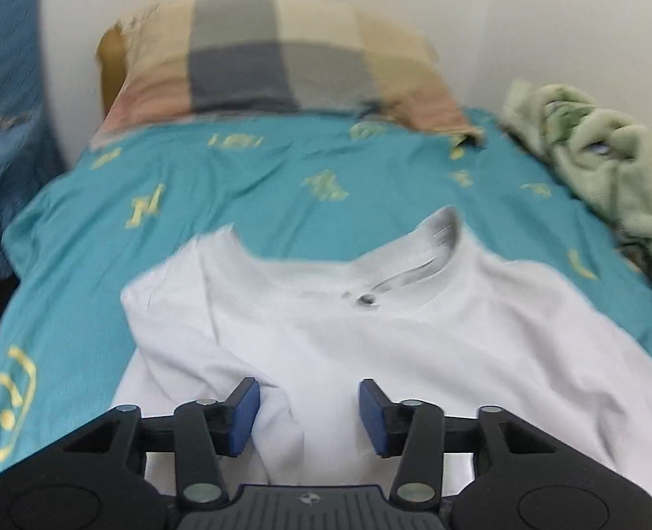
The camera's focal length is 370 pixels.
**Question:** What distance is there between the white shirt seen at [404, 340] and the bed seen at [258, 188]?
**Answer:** approximately 215 mm

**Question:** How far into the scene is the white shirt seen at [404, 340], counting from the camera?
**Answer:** approximately 208 mm

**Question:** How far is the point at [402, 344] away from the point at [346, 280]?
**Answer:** approximately 66 mm

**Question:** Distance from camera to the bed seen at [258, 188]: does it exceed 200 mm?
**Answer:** yes

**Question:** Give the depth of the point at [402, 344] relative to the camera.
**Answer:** approximately 206 mm

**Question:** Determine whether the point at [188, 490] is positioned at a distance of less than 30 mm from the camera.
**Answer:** no

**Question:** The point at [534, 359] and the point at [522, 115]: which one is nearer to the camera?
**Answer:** the point at [534, 359]

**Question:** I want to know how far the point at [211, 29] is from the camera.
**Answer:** approximately 557 mm

